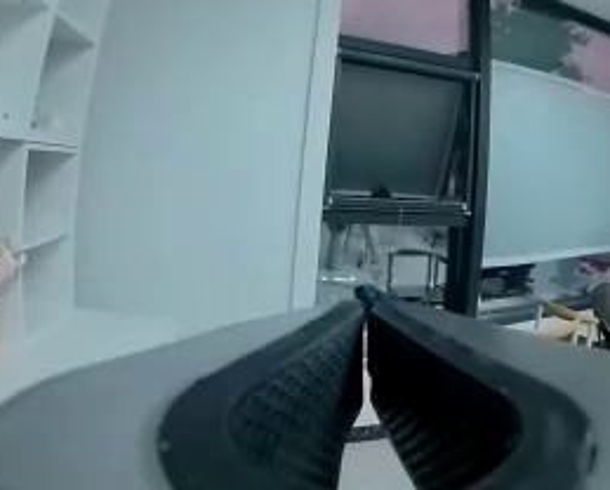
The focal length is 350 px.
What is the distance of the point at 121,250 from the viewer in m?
1.40

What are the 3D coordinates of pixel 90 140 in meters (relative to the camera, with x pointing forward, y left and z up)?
(1.290, 0.858, 0.364)

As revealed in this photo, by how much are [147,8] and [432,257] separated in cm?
198.2

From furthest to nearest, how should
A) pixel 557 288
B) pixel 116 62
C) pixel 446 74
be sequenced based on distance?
pixel 557 288 > pixel 446 74 > pixel 116 62

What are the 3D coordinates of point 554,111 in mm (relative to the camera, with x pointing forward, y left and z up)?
(1882, -1652, 795)

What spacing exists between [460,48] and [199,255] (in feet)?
5.86

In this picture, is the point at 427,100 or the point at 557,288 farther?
the point at 557,288

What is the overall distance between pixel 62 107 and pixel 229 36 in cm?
69.4

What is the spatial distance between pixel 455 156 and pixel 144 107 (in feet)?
5.34

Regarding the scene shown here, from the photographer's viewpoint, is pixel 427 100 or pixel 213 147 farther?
pixel 427 100

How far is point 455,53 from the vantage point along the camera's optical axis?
1.72 metres

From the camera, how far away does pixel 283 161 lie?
4.605 ft

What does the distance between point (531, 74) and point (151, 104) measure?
2.19m

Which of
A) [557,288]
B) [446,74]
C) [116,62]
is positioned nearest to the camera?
[116,62]

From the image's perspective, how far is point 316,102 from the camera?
1.36 m

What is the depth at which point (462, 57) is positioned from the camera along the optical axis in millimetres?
1703

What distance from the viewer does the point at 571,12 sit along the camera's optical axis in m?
1.73

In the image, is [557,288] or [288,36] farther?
[557,288]

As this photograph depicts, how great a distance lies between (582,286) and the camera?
240.4 centimetres

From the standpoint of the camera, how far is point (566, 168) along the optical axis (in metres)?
1.98

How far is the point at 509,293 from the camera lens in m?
2.23

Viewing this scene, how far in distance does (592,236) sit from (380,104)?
188.4cm

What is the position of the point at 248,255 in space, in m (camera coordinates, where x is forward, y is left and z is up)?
(1.466, 0.225, -0.045)
